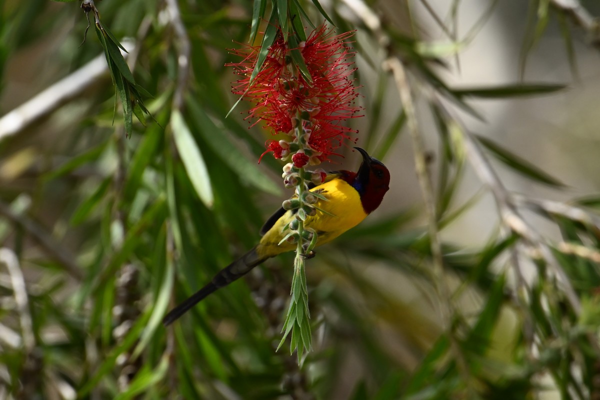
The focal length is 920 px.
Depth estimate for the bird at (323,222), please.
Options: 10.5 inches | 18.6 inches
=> 18.6 inches
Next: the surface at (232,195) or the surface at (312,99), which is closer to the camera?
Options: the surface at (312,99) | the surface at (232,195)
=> the surface at (312,99)
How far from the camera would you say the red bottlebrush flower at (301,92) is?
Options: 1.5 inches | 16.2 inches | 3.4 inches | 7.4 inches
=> 16.2 inches
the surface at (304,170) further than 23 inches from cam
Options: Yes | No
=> No
